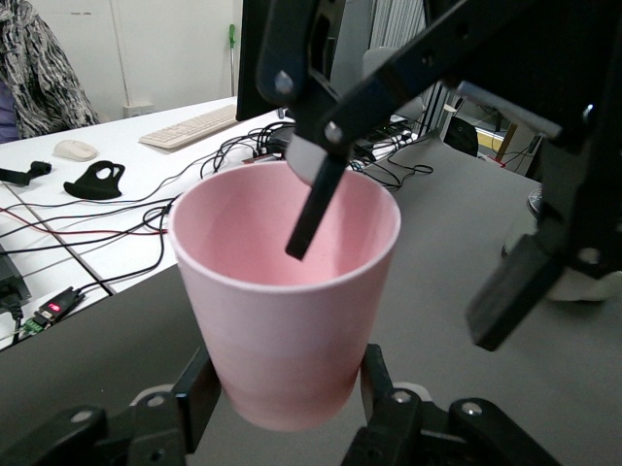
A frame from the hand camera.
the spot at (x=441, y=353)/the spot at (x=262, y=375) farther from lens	The spot at (x=441, y=353)
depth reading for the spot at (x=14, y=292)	57.3 cm
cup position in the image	(x=282, y=321)
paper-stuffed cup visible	No
